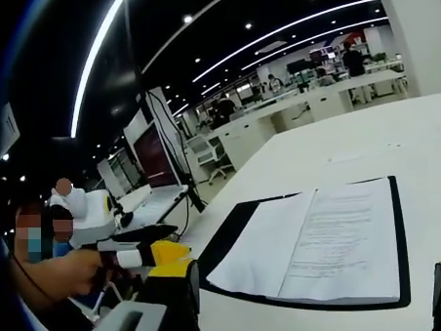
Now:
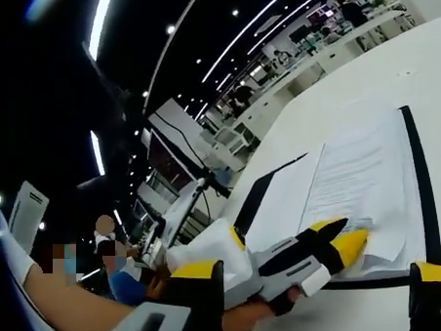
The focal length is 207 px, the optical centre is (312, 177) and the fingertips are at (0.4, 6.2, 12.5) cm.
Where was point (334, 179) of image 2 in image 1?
[325, 224]
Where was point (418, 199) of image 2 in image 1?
[396, 255]
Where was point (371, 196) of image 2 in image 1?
[359, 245]
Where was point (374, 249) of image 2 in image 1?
[359, 285]
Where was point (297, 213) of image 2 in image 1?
[288, 245]
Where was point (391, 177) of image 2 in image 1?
[377, 234]
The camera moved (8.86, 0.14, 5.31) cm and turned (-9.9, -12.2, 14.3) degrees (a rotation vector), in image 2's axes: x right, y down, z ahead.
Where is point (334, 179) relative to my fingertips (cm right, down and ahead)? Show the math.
Same point in image 1: (325, 224)
Lens distortion: small
Corrected for the turn = (325, 224) rotated by (9.9, 12.2, -14.3) degrees = (377, 179)
Shift in x = 377 - 334 = 43 px
Pixels from centre = 377 - 312 = 65 px
Depth = (focal length * move right - pixels from centre * move ahead) / shift = (207 * 8.86 - 65 * 5.31) / 43 = (1834.02 - 345.15) / 43 = 1488.87 / 43 = 34.6 cm
Right of the camera = (x - centre x) * depth / focal length = (334 - 312) * 34.6 / 207 = 3.7 cm
Down from the camera = (y - centre y) * depth / focal length = (179 - 177) * 34.6 / 207 = 0.3 cm
From the fingertips = (right, down, depth) - fingertips = (3.7, 0.3, 34.6) - (0.4, 6.2, 12.5) = (3.3, -5.9, 22.1) cm
Is that point where the fingertips would close? no
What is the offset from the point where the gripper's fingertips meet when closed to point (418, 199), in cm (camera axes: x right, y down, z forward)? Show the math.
Same point in image 1: (396, 255)
Lens distortion: too large to triangulate
Depth by eye ~ 20.9 cm
Right of the camera ~ 11.8 cm
Down from the camera ~ 2.5 cm
From the fingertips = (right, down, depth) - fingertips = (11.8, 2.5, 20.9) - (0.4, 6.2, 12.5) = (11.4, -3.7, 8.4) cm
Is that point where the fingertips would close? no
